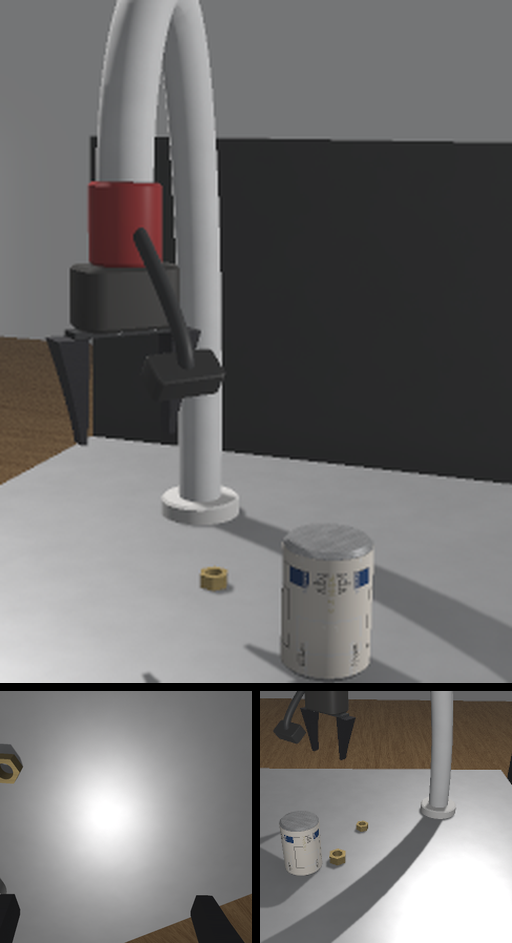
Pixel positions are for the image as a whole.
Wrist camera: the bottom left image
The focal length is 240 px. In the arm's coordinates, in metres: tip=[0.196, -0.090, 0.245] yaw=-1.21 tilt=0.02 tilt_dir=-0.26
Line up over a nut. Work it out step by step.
Nut: pixel (1, 773)
Where the gripper would land: (101, 762)
Error right in the picture ~ -0.101 m
Error up in the picture ~ -0.008 m
Picture right, in the arm's axes = (cos(yaw), sin(yaw)) = (cos(-1.21), sin(-1.21)) = (0.353, -0.936)
Picture up, in the arm's axes = (-sin(yaw), cos(yaw)) = (0.936, 0.353)
Move = error right * picture right + error up * picture up = -0.101 * (0.353, -0.936) + (-0.008) * (0.936, 0.353) = (-0.043, 0.092) m
Goal = tip + move = (0.196, -0.090) + (-0.043, 0.092) = (0.153, 0.002) m
Distance to move = sqrt((-0.043)**2 + 0.092**2) = 0.102 m
Lined up to begin with (within 0.02 m)? 0.102 >= 0.02, so no
